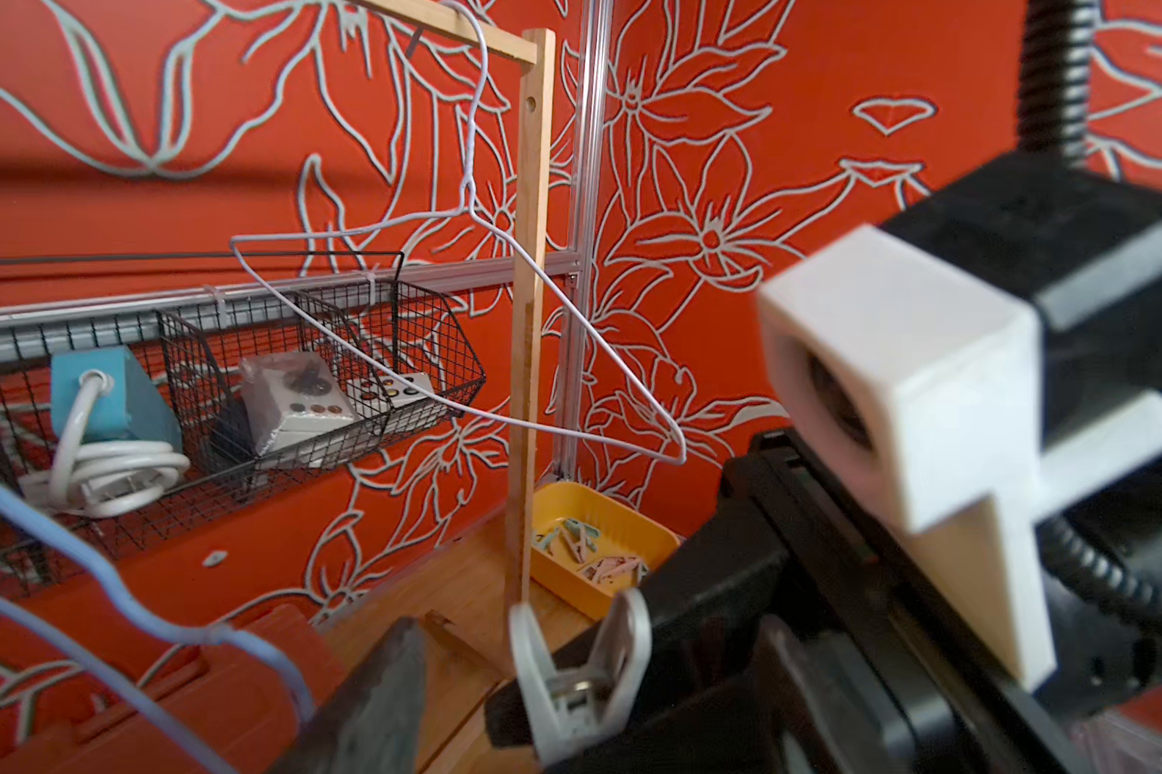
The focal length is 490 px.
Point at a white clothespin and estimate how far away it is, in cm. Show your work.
Location: (580, 701)
Opposite edges: (519, 687), (647, 665)
Apparent size = sqrt((647 - 519)^2 + (687 - 665)^2) = 130 px
Physical size ≈ 2.8 cm
Depth = focal length * physical size / apparent size = 490 * 2.8 / 130 = 10.6 cm
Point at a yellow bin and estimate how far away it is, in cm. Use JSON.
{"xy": [634, 535], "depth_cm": 76.4}
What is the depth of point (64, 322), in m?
0.355
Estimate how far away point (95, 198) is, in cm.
37.5
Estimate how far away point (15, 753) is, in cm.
40.3
